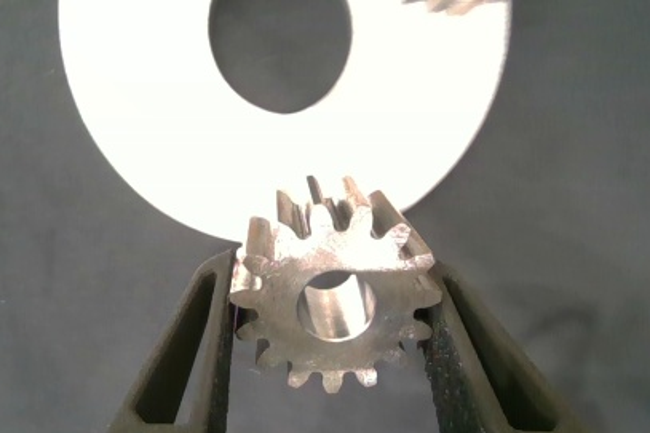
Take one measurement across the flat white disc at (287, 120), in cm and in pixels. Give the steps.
True span: about 13.2 cm
Edge pixels: (83, 120), (483, 120)
Span in the image = 483 - 83 = 400 px
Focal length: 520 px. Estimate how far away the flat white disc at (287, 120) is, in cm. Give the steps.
Depth = focal length * true span / span in the image = 520 * 13.2 / 400 = 17.2 cm
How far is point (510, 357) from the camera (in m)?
0.089
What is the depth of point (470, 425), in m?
0.084
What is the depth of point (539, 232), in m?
0.187
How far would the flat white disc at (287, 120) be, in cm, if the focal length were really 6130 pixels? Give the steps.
Depth = focal length * true span / span in the image = 6130 * 13.2 / 400 = 202.3 cm
